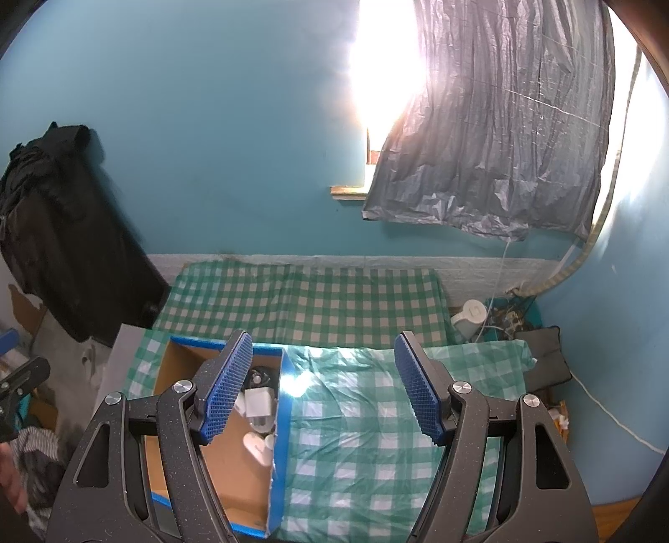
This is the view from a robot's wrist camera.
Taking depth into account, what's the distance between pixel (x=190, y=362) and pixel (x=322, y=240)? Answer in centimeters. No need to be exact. 65
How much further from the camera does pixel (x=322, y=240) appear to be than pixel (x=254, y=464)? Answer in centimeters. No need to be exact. 62
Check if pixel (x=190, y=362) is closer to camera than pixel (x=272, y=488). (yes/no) No
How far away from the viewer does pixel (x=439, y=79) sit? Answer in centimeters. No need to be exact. 44
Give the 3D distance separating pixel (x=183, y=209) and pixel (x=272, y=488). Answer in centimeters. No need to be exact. 97
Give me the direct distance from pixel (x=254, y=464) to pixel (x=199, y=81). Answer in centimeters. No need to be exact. 92
